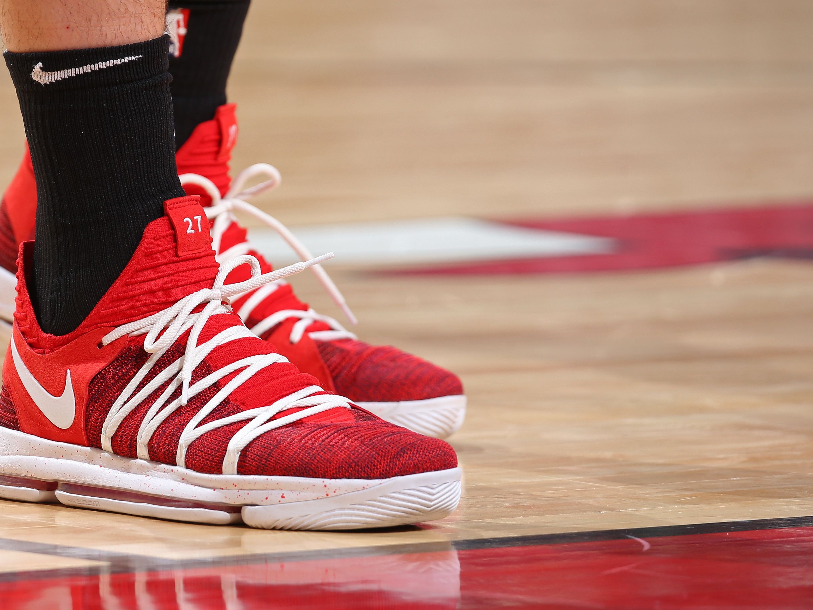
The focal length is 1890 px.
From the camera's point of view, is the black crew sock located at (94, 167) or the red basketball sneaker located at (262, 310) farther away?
the red basketball sneaker
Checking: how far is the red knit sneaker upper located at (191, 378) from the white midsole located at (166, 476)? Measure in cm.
about 6.4 centimeters
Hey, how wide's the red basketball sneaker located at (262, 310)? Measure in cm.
about 10.8 centimeters
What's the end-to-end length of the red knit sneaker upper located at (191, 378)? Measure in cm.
about 29.2 centimeters
